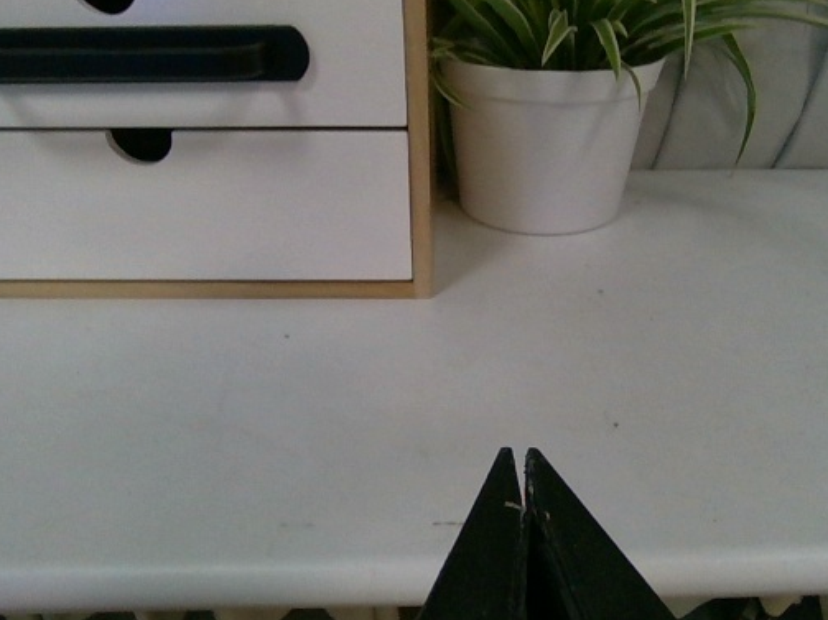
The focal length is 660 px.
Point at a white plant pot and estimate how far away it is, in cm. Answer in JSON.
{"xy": [544, 138], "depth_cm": 48.3}
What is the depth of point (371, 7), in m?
0.35
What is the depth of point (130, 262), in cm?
43.6
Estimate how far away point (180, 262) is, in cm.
43.5
